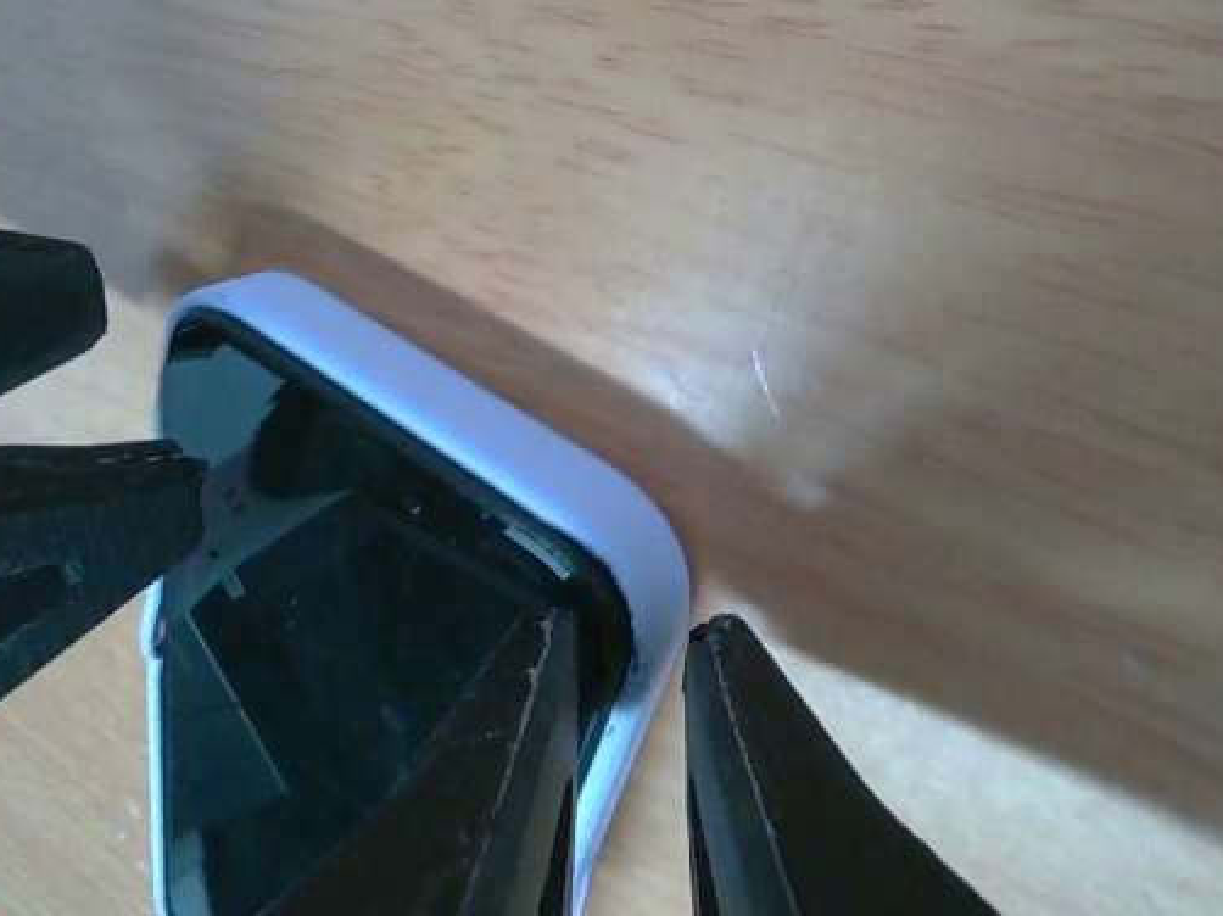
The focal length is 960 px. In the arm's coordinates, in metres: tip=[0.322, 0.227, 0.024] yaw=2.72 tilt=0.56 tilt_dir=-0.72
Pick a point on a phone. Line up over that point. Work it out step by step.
Phone: pixel (395, 515)
Where the gripper would land: (630, 663)
Error right in the image ≈ -0.031 m
Error up in the image ≈ 0.008 m
Image right, in the arm's axes = (cos(yaw), sin(yaw)) = (cos(2.72), sin(2.72)) = (-0.912, 0.409)
Image up, in the arm's axes = (-sin(yaw), cos(yaw)) = (-0.409, -0.912)
Move = error right × image right + error up × image up = -0.031 × (-0.912, 0.409) + 0.008 × (-0.409, -0.912) = (0.025, -0.020) m
New position = tip + move = (0.322, 0.227) + (0.025, -0.020) = (0.347, 0.207) m
Distance to move = √(0.025² + (-0.020)²) = 0.032 m
Lined up to begin with (within 0.02 m)? 0.032 ≥ 0.02, so no
